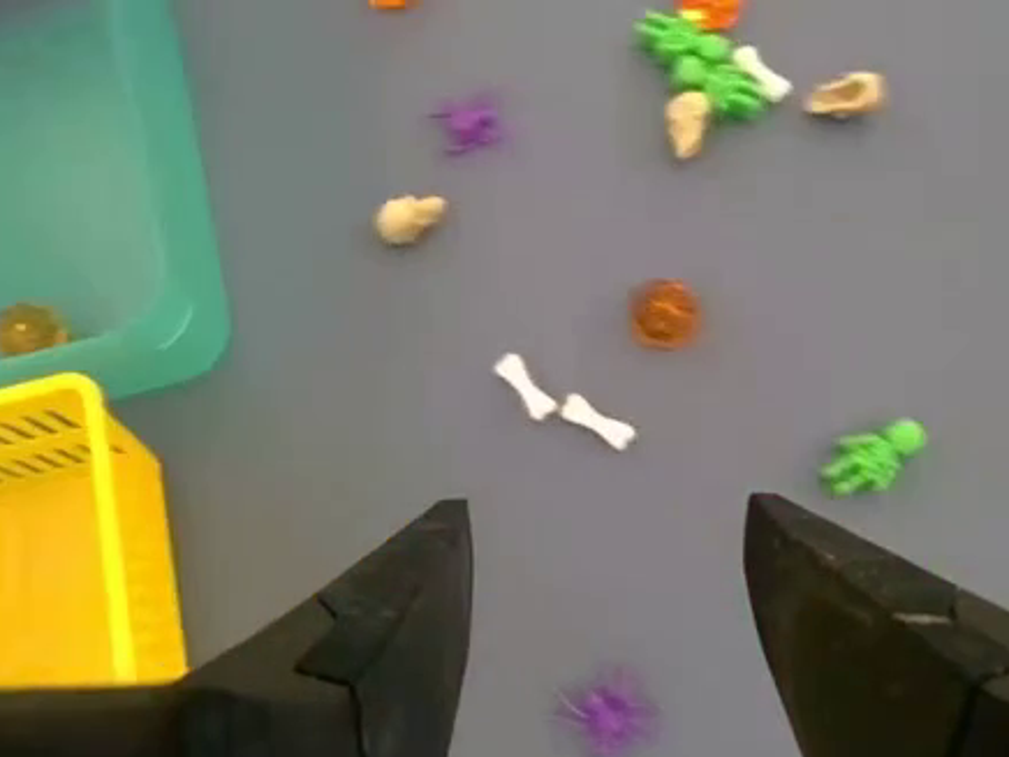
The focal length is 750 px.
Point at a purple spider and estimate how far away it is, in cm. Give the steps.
Pixel: (609, 709)
Endpoints: (589, 683), (633, 748)
Apparent span = sqrt((633 - 589)^2 + (748 - 683)^2) = 78 px
Actual span ≈ 2.4 cm
Depth = focal length * actual span / apparent span = 750 * 2.4 / 78 = 23.1 cm
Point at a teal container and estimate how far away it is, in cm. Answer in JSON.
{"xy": [3, 177], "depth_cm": 28.9}
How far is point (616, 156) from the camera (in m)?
0.284
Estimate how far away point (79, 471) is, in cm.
26.0
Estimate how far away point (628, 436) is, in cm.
26.0
